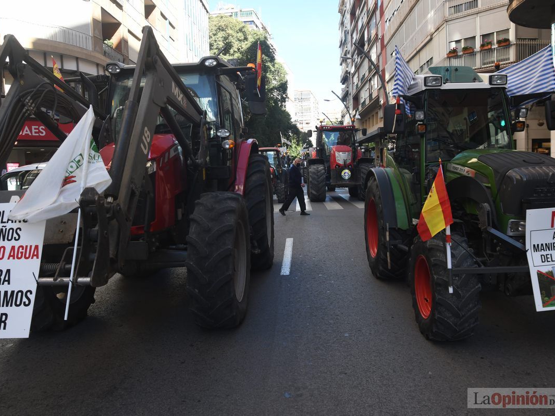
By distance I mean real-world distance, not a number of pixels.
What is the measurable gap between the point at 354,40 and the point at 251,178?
188ft

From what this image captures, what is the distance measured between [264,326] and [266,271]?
2267 mm

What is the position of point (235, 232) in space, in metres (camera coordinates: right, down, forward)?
(-0.37, 0.22, 4.08)

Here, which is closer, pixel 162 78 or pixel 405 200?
pixel 162 78

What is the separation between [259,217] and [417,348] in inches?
104

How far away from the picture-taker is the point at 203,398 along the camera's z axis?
3.15 m

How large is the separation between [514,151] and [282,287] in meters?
3.12

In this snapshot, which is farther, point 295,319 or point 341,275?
point 341,275

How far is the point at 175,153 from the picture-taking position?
467cm

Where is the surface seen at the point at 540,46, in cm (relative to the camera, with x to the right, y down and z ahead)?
(1178, -727, 2023)

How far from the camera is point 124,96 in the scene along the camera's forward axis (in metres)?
5.23

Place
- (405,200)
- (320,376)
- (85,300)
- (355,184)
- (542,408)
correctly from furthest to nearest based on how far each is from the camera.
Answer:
(355,184) → (405,200) → (85,300) → (320,376) → (542,408)

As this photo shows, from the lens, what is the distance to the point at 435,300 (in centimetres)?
363

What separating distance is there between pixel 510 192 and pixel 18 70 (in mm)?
4212

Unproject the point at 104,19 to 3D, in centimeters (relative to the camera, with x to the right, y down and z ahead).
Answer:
(-891, -973, 2391)

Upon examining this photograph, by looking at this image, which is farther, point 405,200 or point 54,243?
point 405,200

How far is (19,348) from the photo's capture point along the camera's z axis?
4135 mm

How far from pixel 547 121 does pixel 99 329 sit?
5.10 meters

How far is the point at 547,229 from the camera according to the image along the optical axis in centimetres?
351

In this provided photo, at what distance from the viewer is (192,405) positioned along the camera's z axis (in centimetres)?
306

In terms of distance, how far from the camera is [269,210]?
6760mm

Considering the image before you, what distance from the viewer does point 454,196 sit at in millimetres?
4494

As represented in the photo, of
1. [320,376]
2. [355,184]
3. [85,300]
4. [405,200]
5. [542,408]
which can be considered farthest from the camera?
[355,184]
